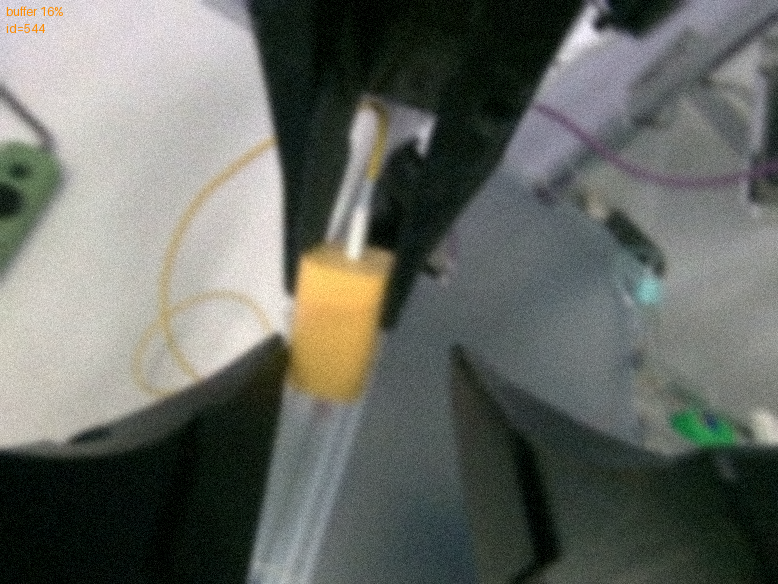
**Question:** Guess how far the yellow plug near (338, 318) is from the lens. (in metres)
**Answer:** 0.14

